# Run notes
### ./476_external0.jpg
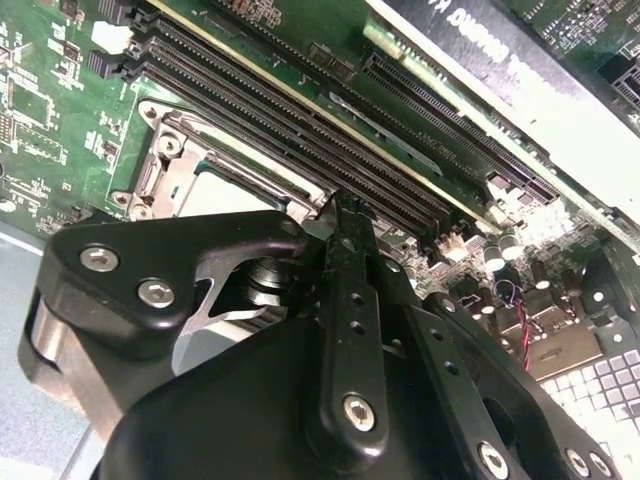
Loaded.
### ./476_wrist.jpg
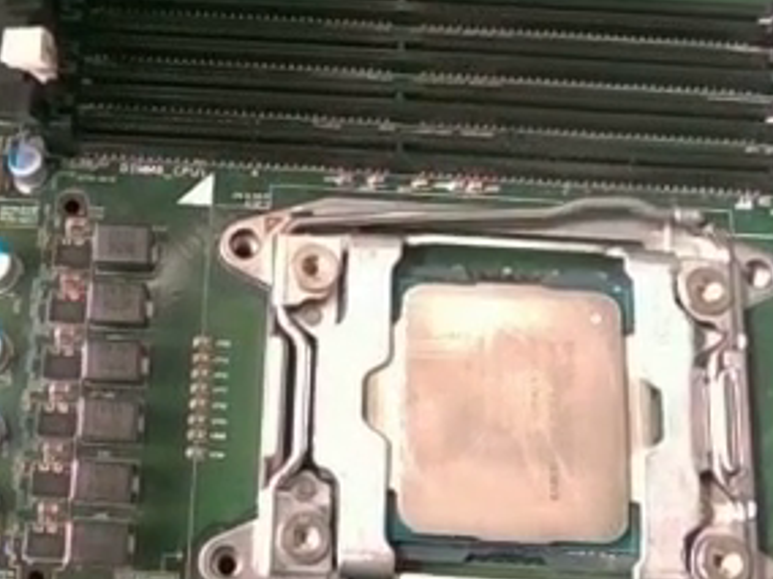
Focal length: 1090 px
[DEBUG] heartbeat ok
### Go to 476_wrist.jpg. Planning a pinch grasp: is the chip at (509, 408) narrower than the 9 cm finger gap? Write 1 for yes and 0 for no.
1

